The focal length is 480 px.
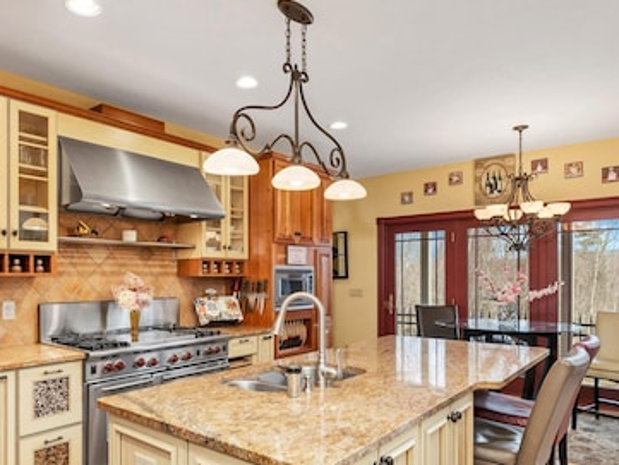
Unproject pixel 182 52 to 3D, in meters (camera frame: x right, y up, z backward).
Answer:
(-0.78, 1.07, -2.93)

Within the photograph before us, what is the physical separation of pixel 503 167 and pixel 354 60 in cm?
299

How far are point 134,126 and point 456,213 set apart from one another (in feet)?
12.2

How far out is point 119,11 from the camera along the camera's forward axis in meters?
2.46

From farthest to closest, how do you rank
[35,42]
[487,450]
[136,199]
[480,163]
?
1. [480,163]
2. [136,199]
3. [35,42]
4. [487,450]

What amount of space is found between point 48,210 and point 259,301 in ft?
6.82

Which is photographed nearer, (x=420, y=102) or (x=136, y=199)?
(x=136, y=199)

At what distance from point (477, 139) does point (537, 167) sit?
896 mm

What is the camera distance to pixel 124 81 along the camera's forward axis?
3.31 m

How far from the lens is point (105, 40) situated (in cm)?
274

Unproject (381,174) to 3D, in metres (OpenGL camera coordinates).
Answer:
(0.87, 0.72, -6.34)

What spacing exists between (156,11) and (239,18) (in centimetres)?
42

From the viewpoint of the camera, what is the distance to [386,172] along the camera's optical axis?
6257 mm

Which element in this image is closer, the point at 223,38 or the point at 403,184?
the point at 223,38

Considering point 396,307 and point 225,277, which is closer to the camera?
point 225,277

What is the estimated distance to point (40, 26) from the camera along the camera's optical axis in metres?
2.56

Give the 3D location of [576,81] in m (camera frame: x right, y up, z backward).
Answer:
(1.78, 1.01, -3.60)

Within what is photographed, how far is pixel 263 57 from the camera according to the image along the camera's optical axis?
3.05 metres

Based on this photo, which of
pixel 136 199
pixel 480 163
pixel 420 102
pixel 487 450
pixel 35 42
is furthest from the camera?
pixel 480 163

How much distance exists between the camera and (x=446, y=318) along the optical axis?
4902mm

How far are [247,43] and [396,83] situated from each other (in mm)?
1158

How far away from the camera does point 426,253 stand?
237 inches

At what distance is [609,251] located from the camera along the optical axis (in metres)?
5.03
